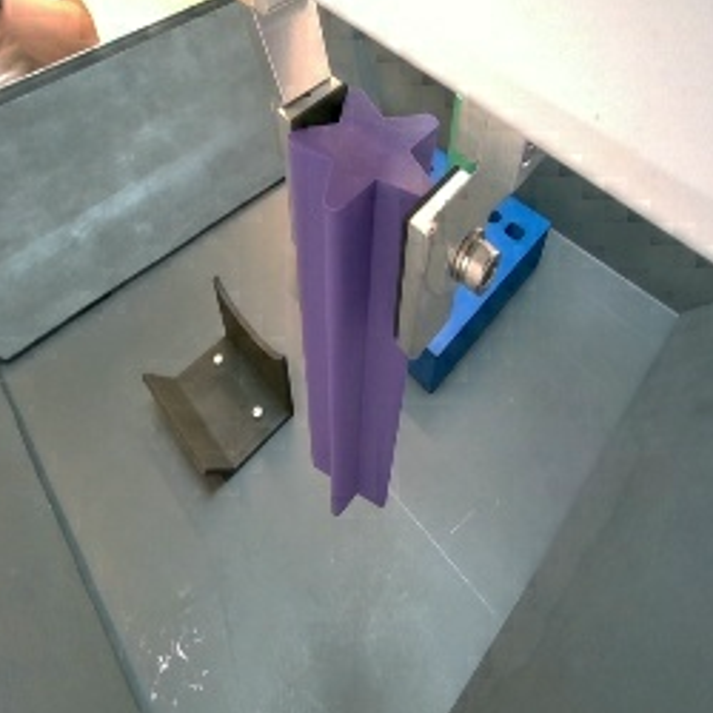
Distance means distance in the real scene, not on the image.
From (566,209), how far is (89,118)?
63.7 cm

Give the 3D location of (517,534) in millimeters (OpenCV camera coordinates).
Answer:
(150, 125, 416)

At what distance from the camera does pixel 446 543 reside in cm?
41.1

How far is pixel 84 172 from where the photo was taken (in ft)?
1.827

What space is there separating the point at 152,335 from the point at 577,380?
1.635 feet

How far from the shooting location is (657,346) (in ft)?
1.730

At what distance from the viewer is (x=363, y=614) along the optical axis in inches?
15.00

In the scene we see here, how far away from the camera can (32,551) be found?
1.221ft

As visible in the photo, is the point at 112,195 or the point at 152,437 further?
the point at 112,195

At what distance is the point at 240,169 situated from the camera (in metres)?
0.652

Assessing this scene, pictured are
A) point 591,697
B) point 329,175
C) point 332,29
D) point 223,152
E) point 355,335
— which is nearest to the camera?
point 329,175

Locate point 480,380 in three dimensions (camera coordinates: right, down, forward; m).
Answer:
(0.139, 0.020, 0.501)

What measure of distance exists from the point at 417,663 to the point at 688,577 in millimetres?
200

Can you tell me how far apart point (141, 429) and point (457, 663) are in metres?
0.356

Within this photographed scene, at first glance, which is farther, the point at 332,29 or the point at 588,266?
the point at 332,29

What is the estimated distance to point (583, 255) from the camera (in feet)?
1.980

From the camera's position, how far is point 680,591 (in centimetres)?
30.1

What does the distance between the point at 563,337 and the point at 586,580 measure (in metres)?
0.241

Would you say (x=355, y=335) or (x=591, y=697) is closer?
(x=355, y=335)

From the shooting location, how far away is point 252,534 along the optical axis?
41.4 cm

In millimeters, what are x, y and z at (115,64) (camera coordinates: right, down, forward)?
(-320, -291, 578)

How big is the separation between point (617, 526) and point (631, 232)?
12.50 inches

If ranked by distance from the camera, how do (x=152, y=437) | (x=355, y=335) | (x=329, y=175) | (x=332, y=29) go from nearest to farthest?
(x=329, y=175), (x=355, y=335), (x=152, y=437), (x=332, y=29)
